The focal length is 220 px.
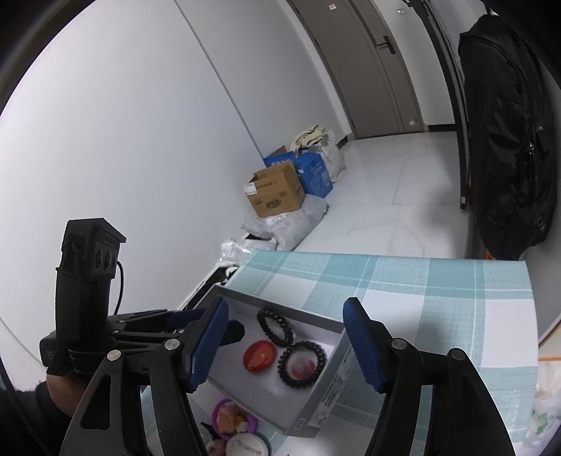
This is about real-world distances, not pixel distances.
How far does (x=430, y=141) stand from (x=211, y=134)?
1.78 meters

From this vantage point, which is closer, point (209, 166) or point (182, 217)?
point (182, 217)

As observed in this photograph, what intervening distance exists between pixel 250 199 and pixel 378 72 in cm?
186.7

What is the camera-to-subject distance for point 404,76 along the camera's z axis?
138.1 centimetres

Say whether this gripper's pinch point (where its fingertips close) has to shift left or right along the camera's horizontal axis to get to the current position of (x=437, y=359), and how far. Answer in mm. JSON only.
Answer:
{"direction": "right", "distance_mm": 60}

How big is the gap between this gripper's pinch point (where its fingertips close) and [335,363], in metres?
0.06

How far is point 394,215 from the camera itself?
0.96 meters

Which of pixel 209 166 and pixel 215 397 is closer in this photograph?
pixel 215 397

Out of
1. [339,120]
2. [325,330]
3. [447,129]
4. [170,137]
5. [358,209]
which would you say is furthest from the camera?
[339,120]

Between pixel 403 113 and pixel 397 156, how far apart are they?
75.5cm

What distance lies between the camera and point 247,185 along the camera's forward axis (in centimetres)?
111.1

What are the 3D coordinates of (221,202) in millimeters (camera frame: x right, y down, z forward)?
(-351, -221, 1110)

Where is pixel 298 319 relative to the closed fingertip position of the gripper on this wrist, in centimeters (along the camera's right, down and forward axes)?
(1.0, 3.4, 6.4)

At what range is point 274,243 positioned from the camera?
1.15 metres

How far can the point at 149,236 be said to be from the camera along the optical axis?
832 millimetres

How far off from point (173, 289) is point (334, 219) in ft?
3.01

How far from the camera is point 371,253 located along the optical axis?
0.85 meters

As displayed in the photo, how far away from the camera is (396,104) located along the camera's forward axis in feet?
5.43

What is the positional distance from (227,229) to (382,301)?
41.08 inches

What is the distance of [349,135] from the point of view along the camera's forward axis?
221.1 cm

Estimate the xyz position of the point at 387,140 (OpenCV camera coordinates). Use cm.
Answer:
(101.3, -102.9, 182.3)

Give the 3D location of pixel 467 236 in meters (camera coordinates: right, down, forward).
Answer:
(0.739, -0.030, 0.651)

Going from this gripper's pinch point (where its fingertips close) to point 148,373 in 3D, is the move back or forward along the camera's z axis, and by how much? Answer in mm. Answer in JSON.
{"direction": "back", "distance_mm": 74}

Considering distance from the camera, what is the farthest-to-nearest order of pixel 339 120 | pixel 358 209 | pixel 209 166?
pixel 339 120, pixel 358 209, pixel 209 166

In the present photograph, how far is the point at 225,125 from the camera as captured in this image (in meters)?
1.07

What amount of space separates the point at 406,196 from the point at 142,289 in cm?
141.5

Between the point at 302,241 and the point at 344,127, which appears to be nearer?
the point at 302,241
